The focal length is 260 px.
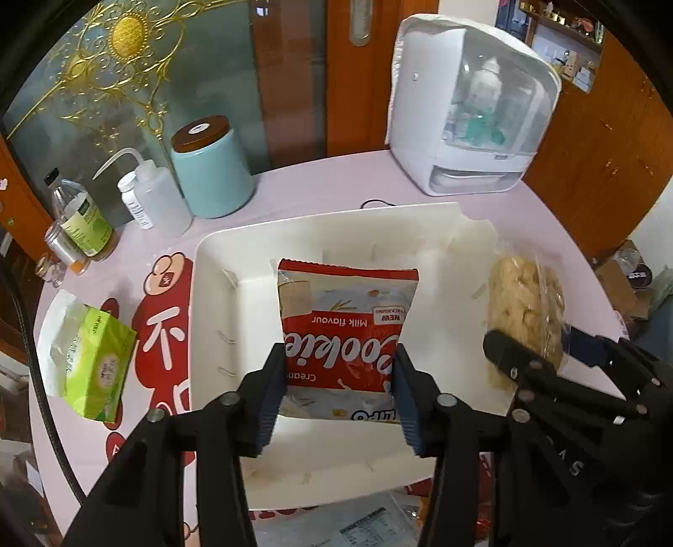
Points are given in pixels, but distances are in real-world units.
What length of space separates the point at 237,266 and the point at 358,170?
0.925 ft

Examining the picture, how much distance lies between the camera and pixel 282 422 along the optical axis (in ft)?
0.75

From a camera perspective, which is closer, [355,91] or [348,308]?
[348,308]

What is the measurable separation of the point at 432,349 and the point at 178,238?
393 millimetres

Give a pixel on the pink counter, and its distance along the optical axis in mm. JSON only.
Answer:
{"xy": [319, 180], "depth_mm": 412}

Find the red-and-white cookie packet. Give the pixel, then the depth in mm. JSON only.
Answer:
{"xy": [345, 324], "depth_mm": 112}

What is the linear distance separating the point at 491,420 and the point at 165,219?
0.42 metres

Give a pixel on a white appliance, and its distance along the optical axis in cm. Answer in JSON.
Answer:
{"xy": [467, 110], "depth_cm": 26.7}

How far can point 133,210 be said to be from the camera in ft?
1.04

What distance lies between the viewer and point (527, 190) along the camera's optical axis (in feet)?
1.45

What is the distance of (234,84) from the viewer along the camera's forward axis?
0.30 meters

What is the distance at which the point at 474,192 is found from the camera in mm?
407

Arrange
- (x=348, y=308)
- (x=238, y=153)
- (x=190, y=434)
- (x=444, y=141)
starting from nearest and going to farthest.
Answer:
(x=190, y=434)
(x=348, y=308)
(x=444, y=141)
(x=238, y=153)

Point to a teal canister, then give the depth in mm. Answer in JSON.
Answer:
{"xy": [212, 168], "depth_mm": 293}

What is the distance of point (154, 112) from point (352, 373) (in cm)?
46.1

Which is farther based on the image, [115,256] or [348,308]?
[115,256]

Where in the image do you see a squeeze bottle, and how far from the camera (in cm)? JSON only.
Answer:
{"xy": [157, 202], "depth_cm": 29.1}

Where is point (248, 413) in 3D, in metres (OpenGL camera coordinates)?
(-0.027, -0.041, -0.071)

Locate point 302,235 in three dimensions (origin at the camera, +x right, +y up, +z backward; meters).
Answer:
(-0.033, 0.052, -0.268)

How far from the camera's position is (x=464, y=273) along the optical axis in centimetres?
31.4

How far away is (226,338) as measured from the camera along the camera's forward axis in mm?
250

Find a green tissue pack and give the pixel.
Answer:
(98, 361)

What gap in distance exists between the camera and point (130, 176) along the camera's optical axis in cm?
28.7
